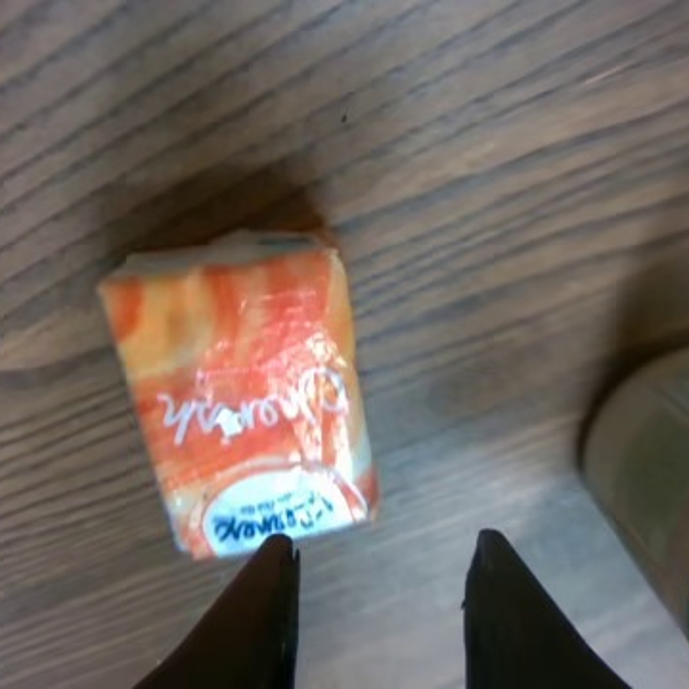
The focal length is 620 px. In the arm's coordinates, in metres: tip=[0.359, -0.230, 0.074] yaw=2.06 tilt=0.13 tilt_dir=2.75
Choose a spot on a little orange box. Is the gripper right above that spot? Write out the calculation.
Little orange box: at (247, 393)
Where the gripper would land: (346, 408)
Gap right in the picture ≈ -0.022 m
Gap up in the picture ≈ 0.005 m
Picture right, in the arm's axes = (cos(yaw), sin(yaw)) = (cos(2.06), sin(2.06)) = (-0.470, 0.883)
Picture up, in the arm's axes = (-sin(yaw), cos(yaw)) = (-0.883, -0.470)
Move = gap right · picture right + gap up · picture up = -0.022 · (-0.470, 0.883) + 0.005 · (-0.883, -0.470) = (0.006, -0.022) m
Goal = tip + move = (0.359, -0.230) + (0.006, -0.022) = (0.365, -0.252) m
Distance to move = √(0.006² + (-0.022)²) = 0.023 m
Lined up (within 0.02 m)? 0.023 ≥ 0.02, so no
